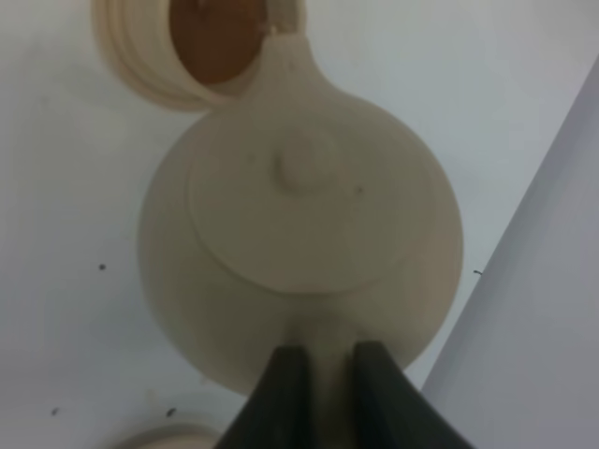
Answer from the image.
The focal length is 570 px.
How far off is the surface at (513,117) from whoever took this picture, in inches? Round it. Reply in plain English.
From the viewpoint of this photo, the surface at (513,117) is 15 inches away.
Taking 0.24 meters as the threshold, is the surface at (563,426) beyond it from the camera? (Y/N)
Y
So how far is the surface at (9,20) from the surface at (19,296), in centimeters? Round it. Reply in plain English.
In the real scene, the surface at (9,20) and the surface at (19,296) are separated by 11 centimeters, point to point.
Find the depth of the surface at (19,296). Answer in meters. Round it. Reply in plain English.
From the viewpoint of this photo, the surface at (19,296) is 0.23 meters away.
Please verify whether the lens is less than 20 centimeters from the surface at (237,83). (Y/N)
N
